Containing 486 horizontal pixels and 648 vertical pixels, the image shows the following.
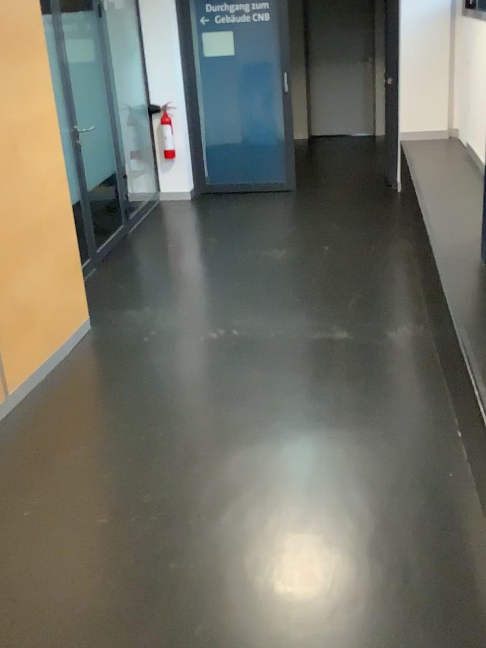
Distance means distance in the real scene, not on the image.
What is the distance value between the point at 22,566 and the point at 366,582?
3.52 feet

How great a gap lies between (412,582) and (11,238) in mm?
2446

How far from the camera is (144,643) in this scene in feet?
7.28

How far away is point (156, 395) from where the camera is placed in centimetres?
388

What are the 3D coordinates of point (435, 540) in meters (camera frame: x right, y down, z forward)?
(0.61, 0.69, 2.58)

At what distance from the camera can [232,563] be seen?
8.32ft

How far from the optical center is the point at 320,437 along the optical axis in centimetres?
334

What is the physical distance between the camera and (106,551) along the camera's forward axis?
2.65 m

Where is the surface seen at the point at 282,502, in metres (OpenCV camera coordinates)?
(0.14, 0.63, 2.86)

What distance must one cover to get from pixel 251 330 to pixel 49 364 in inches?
45.0

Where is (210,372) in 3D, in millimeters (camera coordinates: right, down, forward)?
(-166, 242, 4111)

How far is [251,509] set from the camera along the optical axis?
2833mm

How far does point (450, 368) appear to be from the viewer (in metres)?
3.87

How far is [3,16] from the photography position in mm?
3770

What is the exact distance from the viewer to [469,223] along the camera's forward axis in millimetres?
4866
